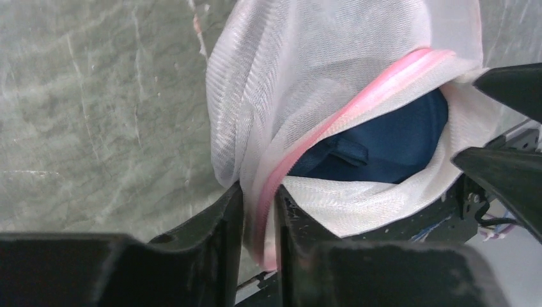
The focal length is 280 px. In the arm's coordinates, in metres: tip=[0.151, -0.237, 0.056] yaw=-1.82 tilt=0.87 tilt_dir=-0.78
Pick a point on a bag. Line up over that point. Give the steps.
Bag: at (321, 63)
Where the gripper would land: (226, 170)
Gap right in the image ≈ 0.044 m
Gap up in the image ≈ 0.069 m
Image right, in the arm's axes = (cos(yaw), sin(yaw)) = (cos(-1.82), sin(-1.82)) = (-0.247, -0.969)
Image up, in the arm's axes = (-sin(yaw), cos(yaw)) = (0.969, -0.247)
Move = gap right * image right + gap up * image up = 0.044 * (-0.247, -0.969) + 0.069 * (0.969, -0.247) = (0.056, -0.060) m
Target = tip + move = (0.151, -0.237) + (0.056, -0.060) = (0.207, -0.297) m
Length of the move = sqrt(0.056^2 + (-0.060)^2) = 0.082 m
Already lined up (within 0.02 m)? 0.082 >= 0.02, so no
